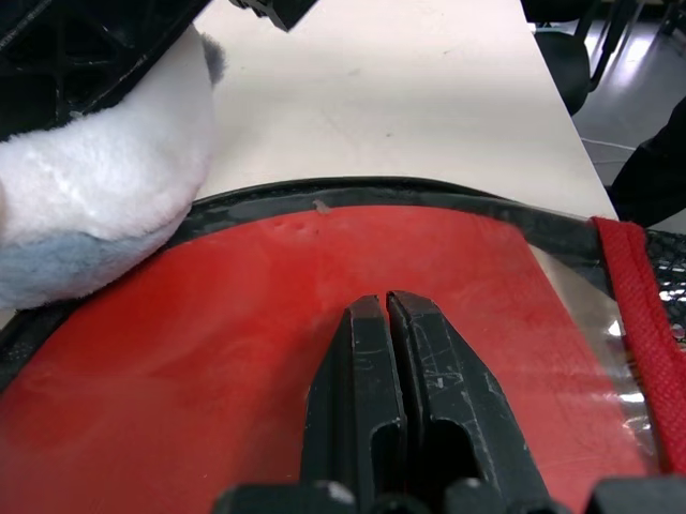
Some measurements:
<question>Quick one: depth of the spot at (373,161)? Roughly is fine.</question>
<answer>7 inches.</answer>
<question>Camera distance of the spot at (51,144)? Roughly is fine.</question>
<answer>3 inches.</answer>
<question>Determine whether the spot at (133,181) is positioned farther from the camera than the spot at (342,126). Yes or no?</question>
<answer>No.</answer>
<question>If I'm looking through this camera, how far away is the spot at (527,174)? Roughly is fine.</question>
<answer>7 inches.</answer>
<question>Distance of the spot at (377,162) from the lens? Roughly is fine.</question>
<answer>7 inches.</answer>
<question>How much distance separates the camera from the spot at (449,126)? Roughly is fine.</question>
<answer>8 inches.</answer>
